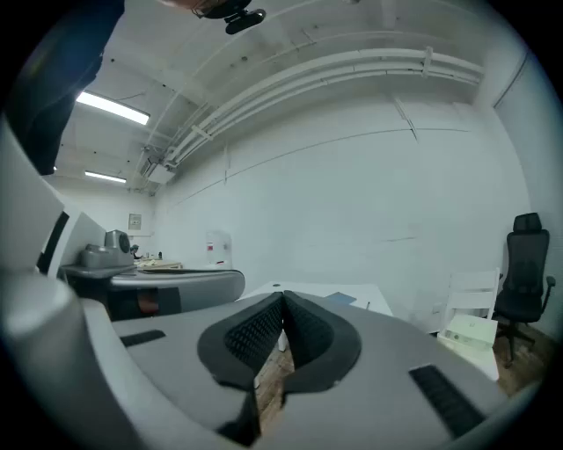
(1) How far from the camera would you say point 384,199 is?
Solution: Around 100.4 centimeters.
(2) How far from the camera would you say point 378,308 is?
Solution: Around 53.7 centimeters.
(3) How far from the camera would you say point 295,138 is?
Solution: Around 143.9 centimeters.
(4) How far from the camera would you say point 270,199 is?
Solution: Around 154.5 centimeters.
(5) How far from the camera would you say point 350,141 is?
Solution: Around 114.7 centimeters.
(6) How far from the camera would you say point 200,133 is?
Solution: Around 156.6 centimeters.
